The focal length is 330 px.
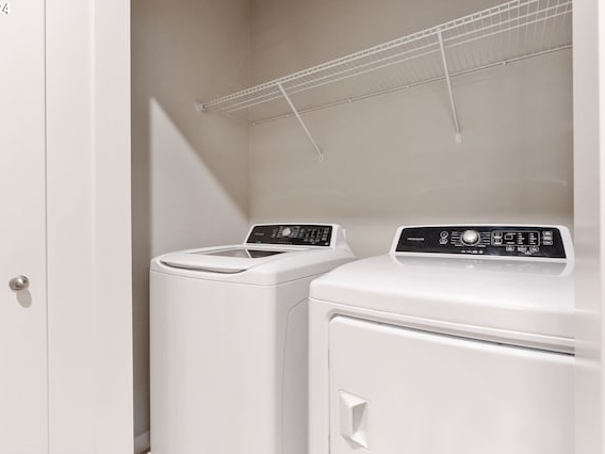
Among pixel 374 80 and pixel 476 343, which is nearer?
pixel 476 343

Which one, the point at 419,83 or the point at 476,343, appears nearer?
the point at 476,343

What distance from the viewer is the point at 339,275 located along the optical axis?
982 millimetres

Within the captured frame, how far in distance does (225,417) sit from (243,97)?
1.73m

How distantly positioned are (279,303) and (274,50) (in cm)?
177

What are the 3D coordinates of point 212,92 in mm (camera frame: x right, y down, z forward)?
(-544, -816, 2014)

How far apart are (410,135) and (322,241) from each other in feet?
2.37

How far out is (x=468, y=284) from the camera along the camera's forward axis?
807mm

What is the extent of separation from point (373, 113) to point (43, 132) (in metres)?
1.48

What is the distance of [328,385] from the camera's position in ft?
3.04

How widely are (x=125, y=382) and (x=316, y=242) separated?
3.20 ft

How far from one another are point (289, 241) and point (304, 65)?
1112mm

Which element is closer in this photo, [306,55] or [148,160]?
[148,160]

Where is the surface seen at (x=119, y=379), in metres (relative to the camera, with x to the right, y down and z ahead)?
(-0.68, 0.57, 1.24)

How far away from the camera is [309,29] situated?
2.03 m

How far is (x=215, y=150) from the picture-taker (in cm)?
205

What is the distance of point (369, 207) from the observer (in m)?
1.85

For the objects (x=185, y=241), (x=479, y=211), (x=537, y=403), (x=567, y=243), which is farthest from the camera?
(x=185, y=241)

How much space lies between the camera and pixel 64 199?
43.4 inches

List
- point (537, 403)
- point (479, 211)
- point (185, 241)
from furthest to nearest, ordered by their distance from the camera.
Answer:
point (185, 241)
point (479, 211)
point (537, 403)

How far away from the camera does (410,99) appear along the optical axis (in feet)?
5.63

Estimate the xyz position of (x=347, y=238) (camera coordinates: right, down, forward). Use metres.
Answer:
(0.26, 0.06, 1.92)

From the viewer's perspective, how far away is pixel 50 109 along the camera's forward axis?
107cm
